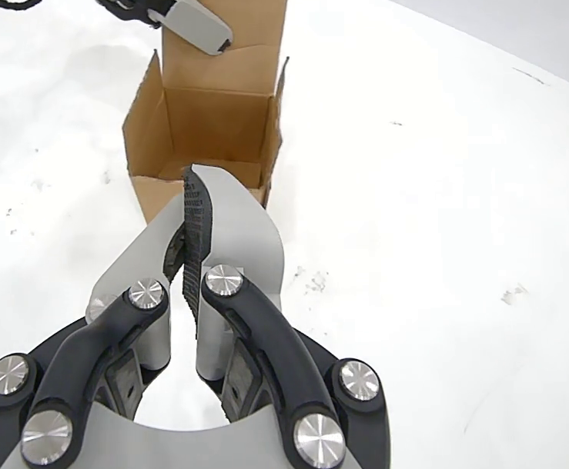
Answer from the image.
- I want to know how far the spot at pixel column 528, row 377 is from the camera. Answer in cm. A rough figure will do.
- 29 cm
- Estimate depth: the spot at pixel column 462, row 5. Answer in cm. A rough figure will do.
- 151 cm
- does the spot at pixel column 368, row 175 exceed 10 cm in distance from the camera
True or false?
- True
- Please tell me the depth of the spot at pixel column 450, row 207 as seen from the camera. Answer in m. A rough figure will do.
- 0.33 m
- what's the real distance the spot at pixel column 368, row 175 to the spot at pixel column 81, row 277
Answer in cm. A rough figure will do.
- 25 cm
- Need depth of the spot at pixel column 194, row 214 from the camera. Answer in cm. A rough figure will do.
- 10 cm
